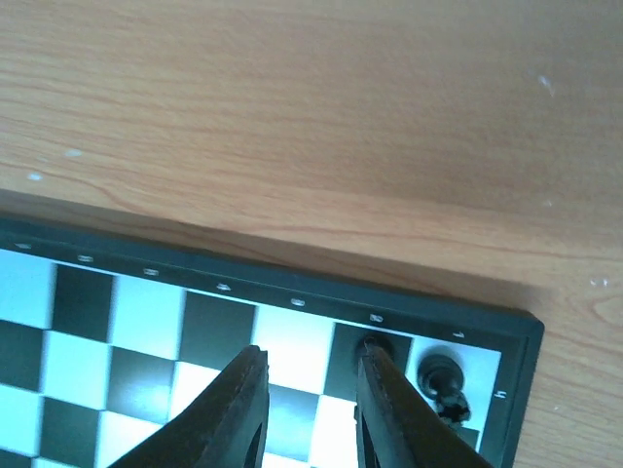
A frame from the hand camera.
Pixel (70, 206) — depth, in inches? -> 7
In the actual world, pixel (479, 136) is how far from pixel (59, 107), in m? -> 0.19
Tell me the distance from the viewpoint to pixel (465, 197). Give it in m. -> 0.16
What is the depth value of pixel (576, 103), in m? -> 0.15
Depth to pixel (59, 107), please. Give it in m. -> 0.18
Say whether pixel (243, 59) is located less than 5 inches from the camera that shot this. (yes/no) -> no
